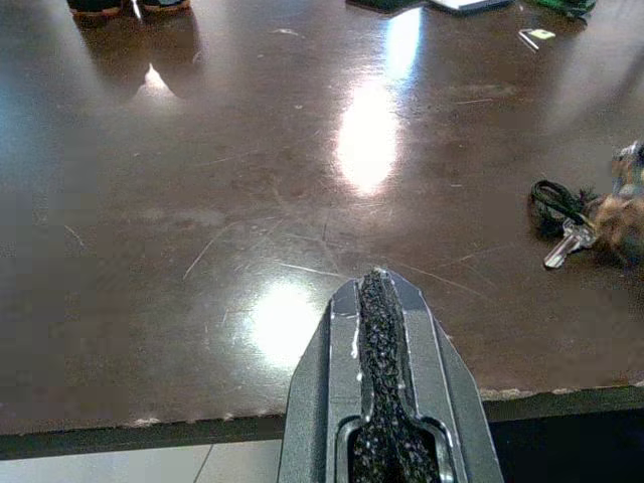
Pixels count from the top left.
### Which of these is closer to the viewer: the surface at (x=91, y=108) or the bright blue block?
Not found.

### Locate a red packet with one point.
No red packet in view.

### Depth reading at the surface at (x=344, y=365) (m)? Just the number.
0.078

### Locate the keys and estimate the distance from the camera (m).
(x=583, y=215), 0.228 metres

